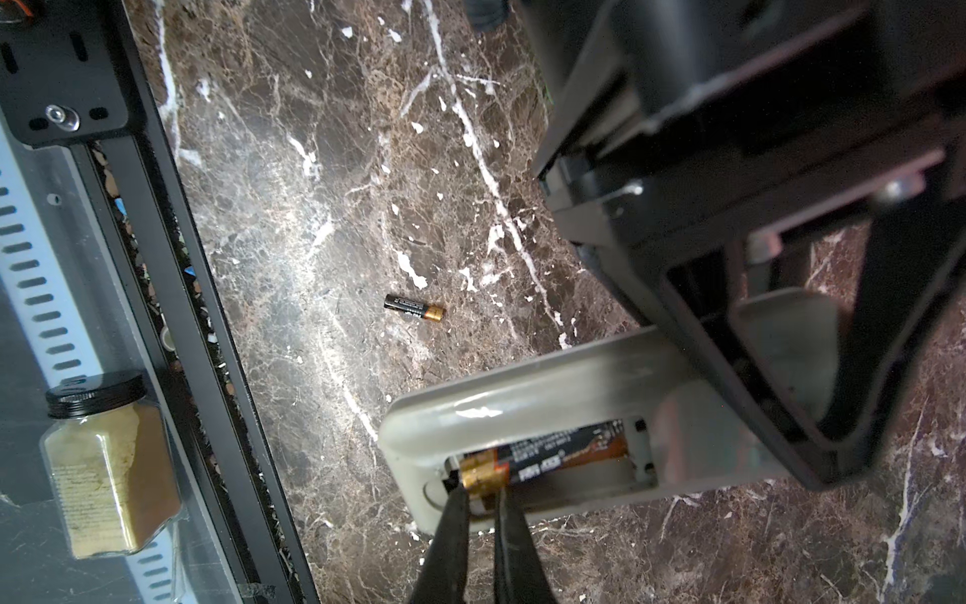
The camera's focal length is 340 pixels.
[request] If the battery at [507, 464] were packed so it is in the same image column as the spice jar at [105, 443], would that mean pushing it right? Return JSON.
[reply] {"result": "no"}
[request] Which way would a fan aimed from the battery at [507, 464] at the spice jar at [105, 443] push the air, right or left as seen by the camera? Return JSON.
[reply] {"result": "left"}
